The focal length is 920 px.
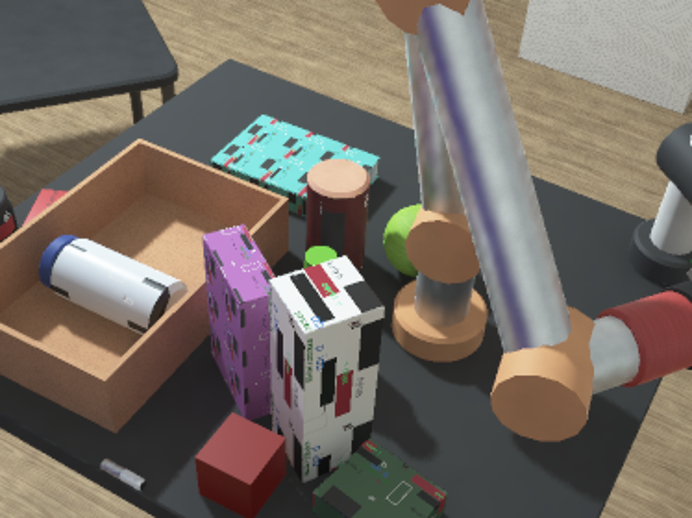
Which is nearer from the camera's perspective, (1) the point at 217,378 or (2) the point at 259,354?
(2) the point at 259,354

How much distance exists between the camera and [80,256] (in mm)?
941

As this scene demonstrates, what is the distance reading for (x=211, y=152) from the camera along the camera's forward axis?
1.19 meters

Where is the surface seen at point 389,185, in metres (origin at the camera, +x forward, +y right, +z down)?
(1.158, 0.055, -0.091)

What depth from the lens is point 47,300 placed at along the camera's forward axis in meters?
0.98

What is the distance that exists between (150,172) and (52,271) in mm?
199

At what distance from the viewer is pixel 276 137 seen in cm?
117.0

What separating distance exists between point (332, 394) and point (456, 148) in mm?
226

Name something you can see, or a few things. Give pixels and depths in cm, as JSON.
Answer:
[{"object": "box", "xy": [380, 504], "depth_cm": 78.2}, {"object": "jar", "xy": [108, 282], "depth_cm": 92.2}]

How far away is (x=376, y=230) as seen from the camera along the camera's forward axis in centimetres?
109.4

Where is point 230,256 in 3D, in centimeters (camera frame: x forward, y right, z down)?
(81.3, -10.0, -0.2)

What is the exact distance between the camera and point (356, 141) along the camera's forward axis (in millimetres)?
1224

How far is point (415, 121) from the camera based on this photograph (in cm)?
80.0

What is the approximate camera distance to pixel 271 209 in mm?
995

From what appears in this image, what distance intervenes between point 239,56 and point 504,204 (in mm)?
2287

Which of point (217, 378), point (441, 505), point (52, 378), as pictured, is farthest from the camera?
point (217, 378)

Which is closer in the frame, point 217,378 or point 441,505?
point 441,505

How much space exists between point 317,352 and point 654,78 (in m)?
2.32
